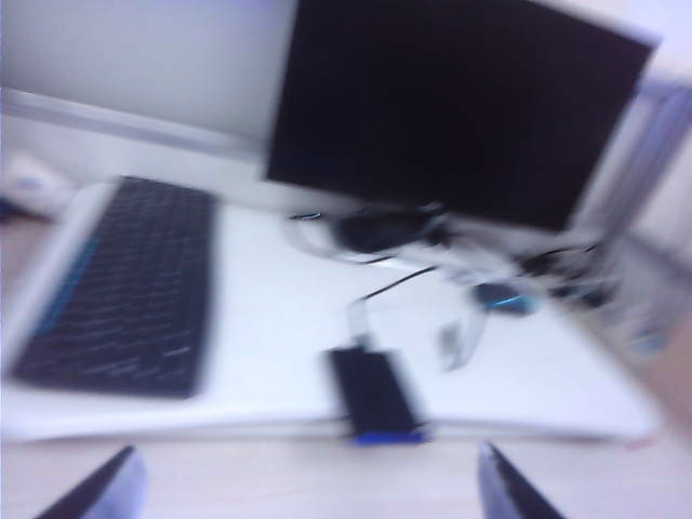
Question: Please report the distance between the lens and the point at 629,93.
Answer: 30.5 in

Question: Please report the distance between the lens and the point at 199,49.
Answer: 30.2 in

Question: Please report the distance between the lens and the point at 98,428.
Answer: 15.6 in

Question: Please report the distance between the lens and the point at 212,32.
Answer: 29.9 in

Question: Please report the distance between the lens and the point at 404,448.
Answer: 21.0 in

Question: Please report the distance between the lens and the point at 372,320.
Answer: 25.2 in

